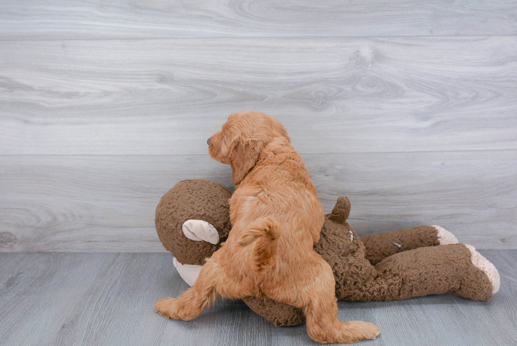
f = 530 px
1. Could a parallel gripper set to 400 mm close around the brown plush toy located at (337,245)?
Yep.
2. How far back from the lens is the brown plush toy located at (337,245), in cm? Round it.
~79 cm.
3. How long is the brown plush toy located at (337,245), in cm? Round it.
~52 cm.
